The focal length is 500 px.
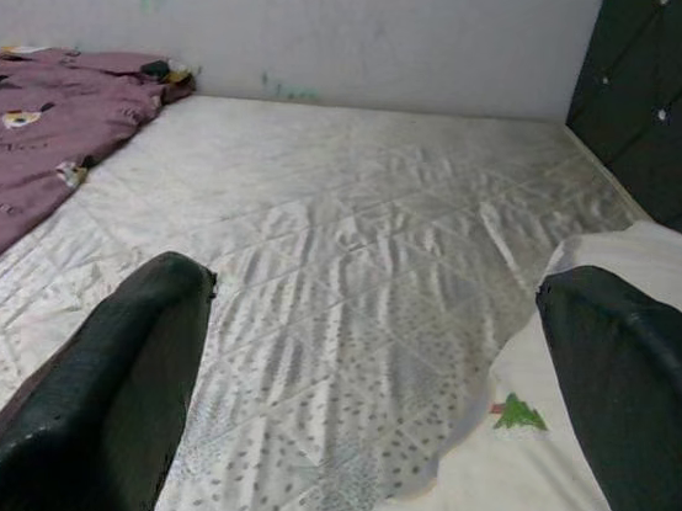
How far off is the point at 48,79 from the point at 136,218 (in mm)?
695

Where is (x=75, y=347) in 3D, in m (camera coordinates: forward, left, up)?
(0.064, 0.034, -0.012)

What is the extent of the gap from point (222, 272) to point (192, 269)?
0.663m

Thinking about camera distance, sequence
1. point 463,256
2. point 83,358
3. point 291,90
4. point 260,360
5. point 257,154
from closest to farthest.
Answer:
1. point 83,358
2. point 260,360
3. point 463,256
4. point 257,154
5. point 291,90

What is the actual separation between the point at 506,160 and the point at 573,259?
1.843 feet

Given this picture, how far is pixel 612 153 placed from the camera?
110.2cm

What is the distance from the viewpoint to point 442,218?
35.78 inches

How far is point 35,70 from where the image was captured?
1.295 meters

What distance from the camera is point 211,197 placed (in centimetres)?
92.1

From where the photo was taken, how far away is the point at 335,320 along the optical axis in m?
0.664

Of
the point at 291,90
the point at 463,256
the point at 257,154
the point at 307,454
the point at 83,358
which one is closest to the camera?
the point at 83,358

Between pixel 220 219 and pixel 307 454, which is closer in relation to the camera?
pixel 307 454

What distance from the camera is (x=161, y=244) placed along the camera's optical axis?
0.788 metres

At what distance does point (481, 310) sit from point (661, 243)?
0.755 ft

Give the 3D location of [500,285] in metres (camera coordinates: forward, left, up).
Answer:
(0.755, -0.239, -0.045)

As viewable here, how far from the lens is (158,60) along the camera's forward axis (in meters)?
1.316

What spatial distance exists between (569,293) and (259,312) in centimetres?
59.9

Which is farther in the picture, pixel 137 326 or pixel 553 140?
pixel 553 140

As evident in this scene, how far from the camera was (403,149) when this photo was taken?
1.156 m

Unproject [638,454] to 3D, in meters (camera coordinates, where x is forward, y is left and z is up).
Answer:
(0.073, -0.043, -0.029)

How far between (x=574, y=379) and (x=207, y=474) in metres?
0.455

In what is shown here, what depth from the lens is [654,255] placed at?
0.567m

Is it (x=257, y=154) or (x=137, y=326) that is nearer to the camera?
(x=137, y=326)
